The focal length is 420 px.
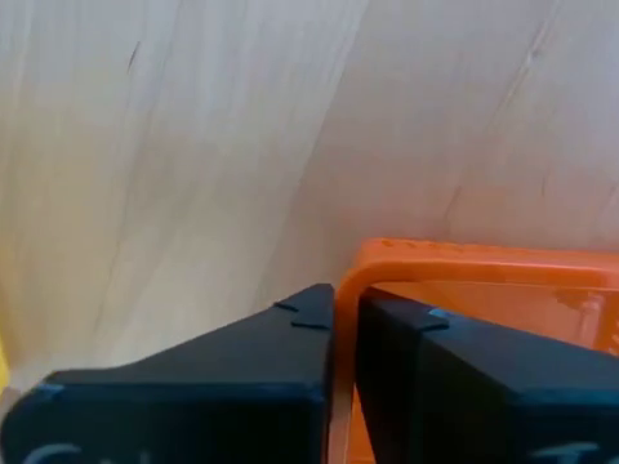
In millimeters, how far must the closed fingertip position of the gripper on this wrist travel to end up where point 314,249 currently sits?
31

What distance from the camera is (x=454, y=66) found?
120mm

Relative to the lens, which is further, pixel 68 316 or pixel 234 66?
pixel 68 316

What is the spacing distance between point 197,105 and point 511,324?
0.119 meters

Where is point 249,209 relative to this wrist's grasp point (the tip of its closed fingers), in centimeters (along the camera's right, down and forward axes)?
(-2.7, -2.7, 2.0)

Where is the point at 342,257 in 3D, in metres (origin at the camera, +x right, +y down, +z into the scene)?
(0.011, 0.008, 0.137)

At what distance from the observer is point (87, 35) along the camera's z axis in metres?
0.111

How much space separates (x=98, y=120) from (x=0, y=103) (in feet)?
0.089

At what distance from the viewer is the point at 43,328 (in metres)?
0.138

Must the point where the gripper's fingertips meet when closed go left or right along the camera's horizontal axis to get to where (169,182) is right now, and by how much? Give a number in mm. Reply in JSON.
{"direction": "left", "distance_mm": 51}

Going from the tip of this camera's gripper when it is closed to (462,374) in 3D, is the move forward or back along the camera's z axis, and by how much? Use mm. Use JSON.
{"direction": "back", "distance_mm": 59}

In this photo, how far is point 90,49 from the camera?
0.112 m

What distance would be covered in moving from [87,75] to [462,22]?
105mm

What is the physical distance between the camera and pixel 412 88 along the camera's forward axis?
0.121 m

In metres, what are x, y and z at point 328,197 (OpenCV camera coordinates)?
(0.006, -0.011, 0.130)

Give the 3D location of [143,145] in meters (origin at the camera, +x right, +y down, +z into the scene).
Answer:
(-0.049, -0.025, 0.122)

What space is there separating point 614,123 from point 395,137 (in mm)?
68

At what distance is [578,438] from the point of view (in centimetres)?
3.6

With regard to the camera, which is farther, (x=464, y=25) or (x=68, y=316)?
(x=68, y=316)

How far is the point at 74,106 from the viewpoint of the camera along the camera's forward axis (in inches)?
4.60

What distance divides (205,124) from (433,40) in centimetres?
6.9

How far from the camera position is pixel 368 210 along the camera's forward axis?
132 millimetres

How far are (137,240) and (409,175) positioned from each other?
0.287 ft

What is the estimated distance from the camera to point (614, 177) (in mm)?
134

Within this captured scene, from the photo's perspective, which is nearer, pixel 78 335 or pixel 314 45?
pixel 314 45
